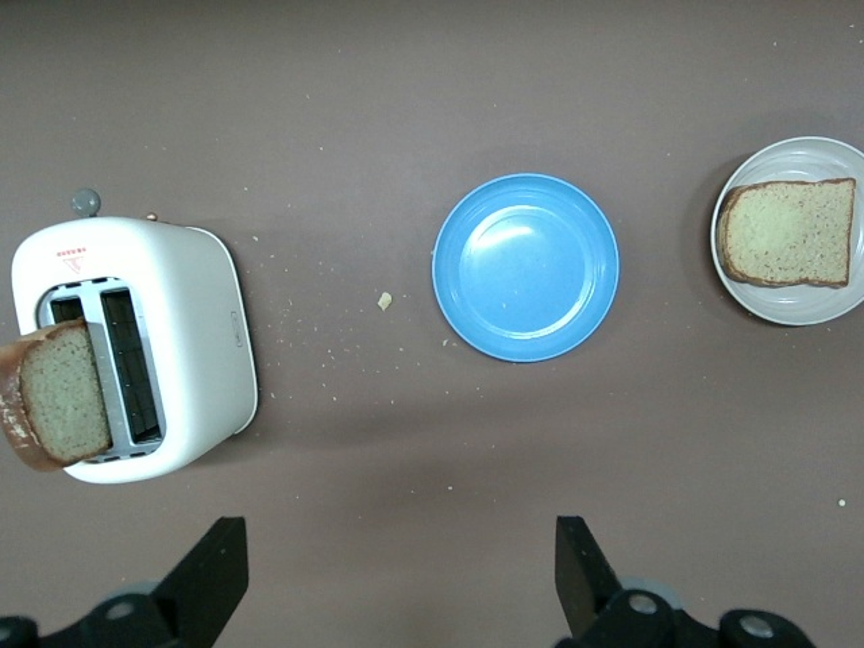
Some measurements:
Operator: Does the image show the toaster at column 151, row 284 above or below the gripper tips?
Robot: Above.
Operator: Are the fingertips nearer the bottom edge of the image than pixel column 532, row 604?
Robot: No.
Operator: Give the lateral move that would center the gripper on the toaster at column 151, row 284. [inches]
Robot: left 8.7
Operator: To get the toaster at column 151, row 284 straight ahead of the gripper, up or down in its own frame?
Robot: up
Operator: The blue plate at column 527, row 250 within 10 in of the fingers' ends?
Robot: No.
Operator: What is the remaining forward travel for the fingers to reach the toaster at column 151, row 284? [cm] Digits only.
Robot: 26.4
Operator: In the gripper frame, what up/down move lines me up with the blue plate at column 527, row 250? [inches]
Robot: up 4.4
